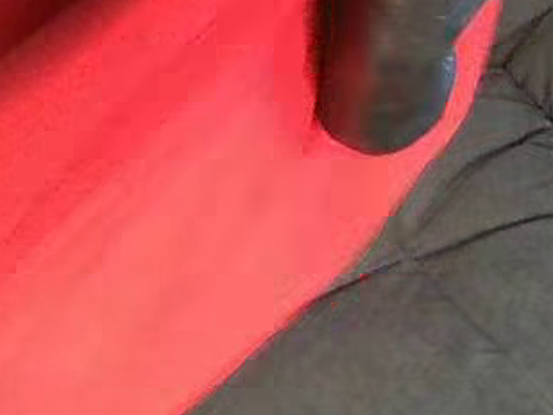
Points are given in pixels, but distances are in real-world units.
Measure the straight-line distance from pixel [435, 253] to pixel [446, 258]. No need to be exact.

distance from pixel [435, 253] to pixel [446, 258] is roughly 8 millimeters

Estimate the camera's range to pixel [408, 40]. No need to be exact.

The camera's distance to pixel [408, 40] comes out to 67 millimeters.

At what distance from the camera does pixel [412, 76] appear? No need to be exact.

The z-distance from the camera to pixel [412, 76] is 74 millimeters.

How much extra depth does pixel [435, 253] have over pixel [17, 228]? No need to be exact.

Depth-wise, pixel [435, 253] exceeds pixel [17, 228] by 471 millimeters.

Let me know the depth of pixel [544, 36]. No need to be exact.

Relative to the camera, pixel [544, 36] sits at a depth of 576 millimeters.

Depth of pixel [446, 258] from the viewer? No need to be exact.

The camera's distance to pixel [446, 258] comes out to 532 millimeters.

